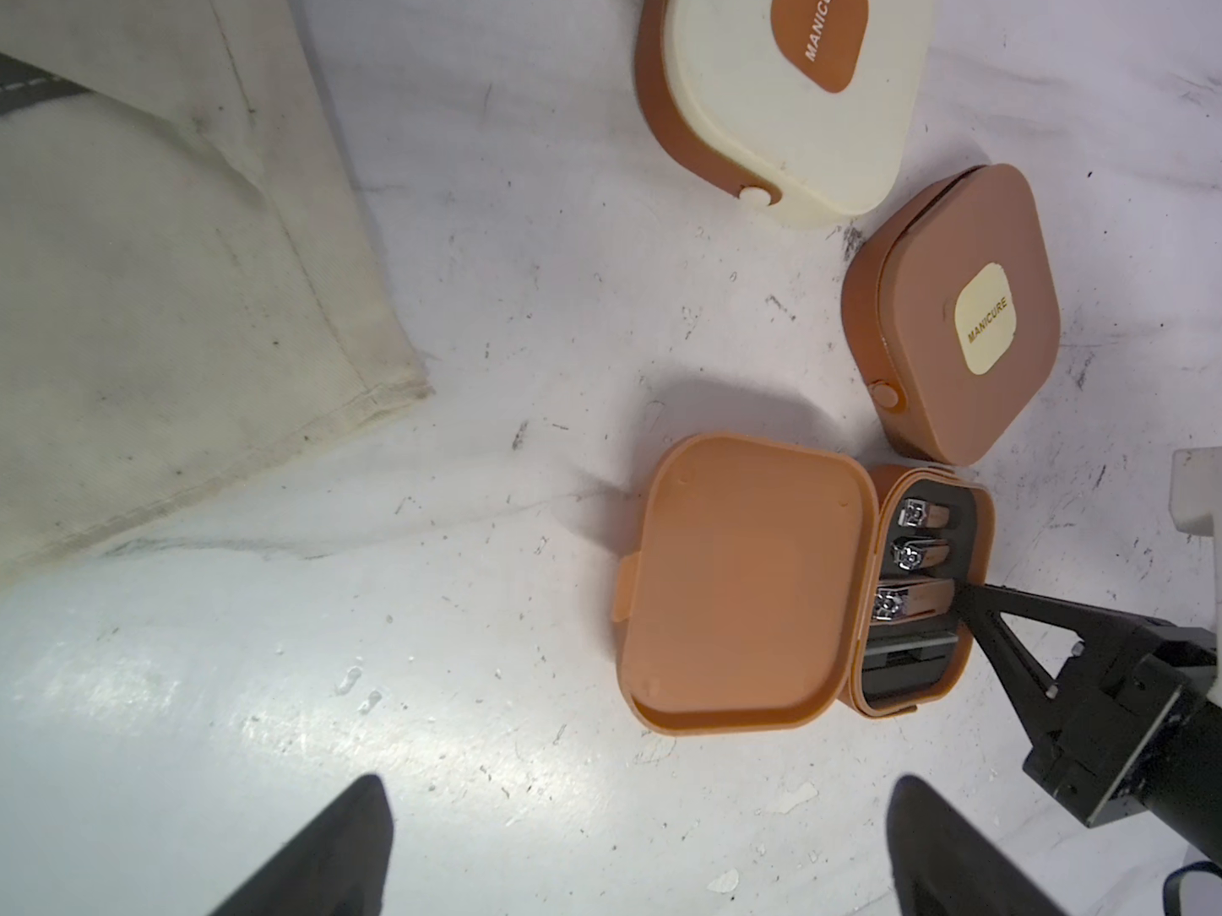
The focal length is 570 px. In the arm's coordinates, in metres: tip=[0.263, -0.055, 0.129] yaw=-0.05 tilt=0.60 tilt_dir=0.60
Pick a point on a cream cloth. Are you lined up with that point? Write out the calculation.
Cream cloth: pixel (67, 293)
Where the gripper would land if it went straight down: (486, 607)
Offset right in the picture ≈ -0.095 m
Offset up in the picture ≈ 0.088 m
Picture right, in the arm's axes = (cos(yaw), sin(yaw)) = (cos(-0.05), sin(-0.05)) = (0.999, -0.050)
Picture up, in the arm's axes = (-sin(yaw), cos(yaw)) = (0.050, 0.999)
Move = offset right × picture right + offset up × picture up = -0.095 × (0.999, -0.050) + 0.088 × (0.050, 0.999) = (-0.091, 0.093) m
Target = tip + move = (0.263, -0.055) + (-0.091, 0.093) = (0.172, 0.038) m
Distance to move = √((-0.091)² + 0.093²) = 0.130 m
Lined up (within 0.02 m)? 0.130 ≥ 0.02, so no
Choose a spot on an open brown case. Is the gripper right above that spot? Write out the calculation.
Open brown case: pixel (743, 583)
Where the gripper would land if it went straight down: (486, 607)
Offset right in the picture ≈ 0.099 m
Offset up in the picture ≈ -0.002 m
Picture right, in the arm's axes = (cos(yaw), sin(yaw)) = (cos(-0.05), sin(-0.05)) = (0.999, -0.050)
Picture up, in the arm's axes = (-sin(yaw), cos(yaw)) = (0.050, 0.999)
Move = offset right × picture right + offset up × picture up = 0.099 × (0.999, -0.050) + (-0.002) × (0.050, 0.999) = (0.099, -0.007) m
Target = tip + move = (0.263, -0.055) + (0.099, -0.007) = (0.362, -0.062) m
Distance to move = √(0.099² + (-0.007)²) = 0.099 m
Lined up (within 0.02 m)? 0.099 ≥ 0.02, so no
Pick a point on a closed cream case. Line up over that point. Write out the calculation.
Closed cream case: pixel (779, 100)
Where the gripper would land if it went straight down: (486, 607)
Offset right in the picture ≈ 0.094 m
Offset up in the picture ≈ 0.159 m
Picture right, in the arm's axes = (cos(yaw), sin(yaw)) = (cos(-0.05), sin(-0.05)) = (0.999, -0.050)
Picture up, in the arm's axes = (-sin(yaw), cos(yaw)) = (0.050, 0.999)
Move = offset right × picture right + offset up × picture up = 0.094 × (0.999, -0.050) + 0.159 × (0.050, 0.999) = (0.102, 0.154) m
Target = tip + move = (0.263, -0.055) + (0.102, 0.154) = (0.365, 0.099) m
Distance to move = √(0.102² + 0.154²) = 0.185 m
Already lined up (within 0.02 m)? 0.185 ≥ 0.02, so no
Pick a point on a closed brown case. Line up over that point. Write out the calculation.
Closed brown case: pixel (955, 312)
Where the gripper would land if it went straight down: (486, 607)
Offset right in the picture ≈ 0.198 m
Offset up in the picture ≈ 0.103 m
Picture right, in the arm's axes = (cos(yaw), sin(yaw)) = (cos(-0.05), sin(-0.05)) = (0.999, -0.050)
Picture up, in the arm's axes = (-sin(yaw), cos(yaw)) = (0.050, 0.999)
Move = offset right × picture right + offset up × picture up = 0.198 × (0.999, -0.050) + 0.103 × (0.050, 0.999) = (0.203, 0.093) m
Target = tip + move = (0.263, -0.055) + (0.203, 0.093) = (0.466, 0.038) m
Distance to move = √(0.203² + 0.093²) = 0.223 m
Already lined up (within 0.02 m)? 0.223 ≥ 0.02, so no
